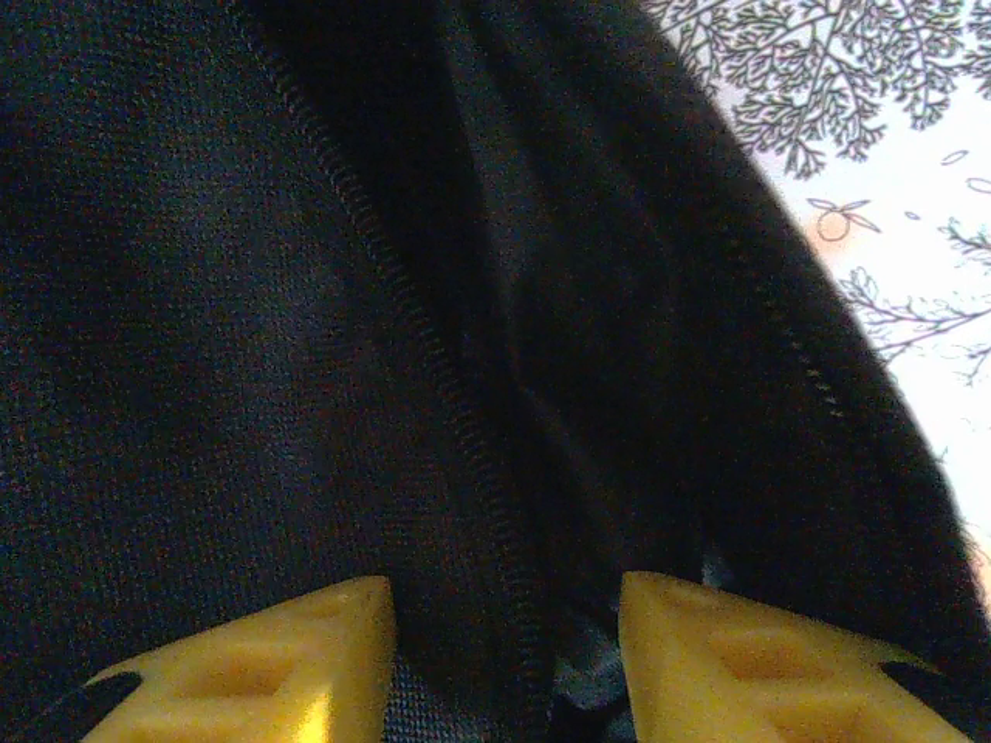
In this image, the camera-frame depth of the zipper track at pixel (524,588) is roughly 95 millimeters.
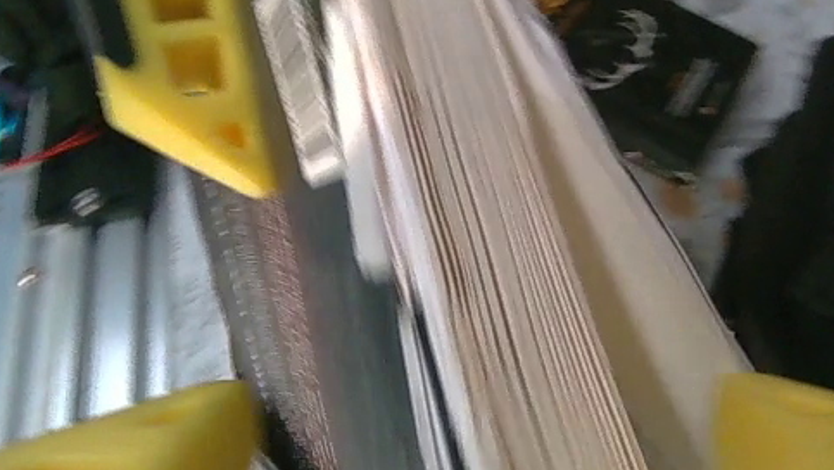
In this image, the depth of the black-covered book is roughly 494 millimeters.
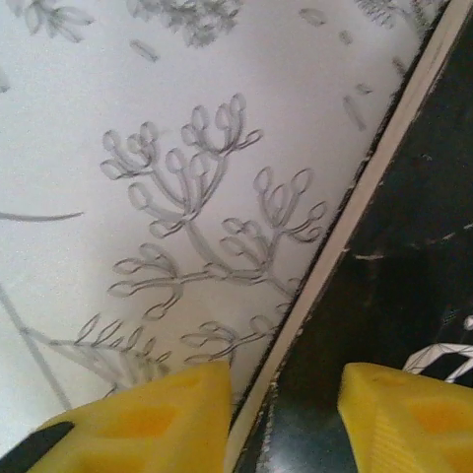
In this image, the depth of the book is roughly 98 millimeters.
